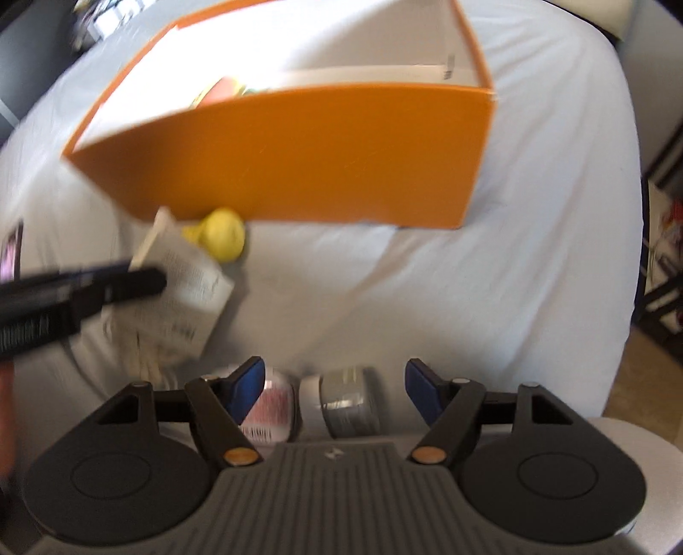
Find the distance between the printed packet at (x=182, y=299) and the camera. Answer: Estimated at 17 centimeters.
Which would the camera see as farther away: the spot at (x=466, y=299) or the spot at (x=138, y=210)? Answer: The spot at (x=138, y=210) is further.
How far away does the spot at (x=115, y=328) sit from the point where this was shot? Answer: I'd say 15 centimeters.
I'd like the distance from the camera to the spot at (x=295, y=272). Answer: Roughly 22 centimeters.
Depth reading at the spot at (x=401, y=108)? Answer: 12 centimeters from the camera.
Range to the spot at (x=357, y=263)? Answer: 21 centimeters from the camera.
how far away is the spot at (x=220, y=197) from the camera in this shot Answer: It's 21 centimeters away.
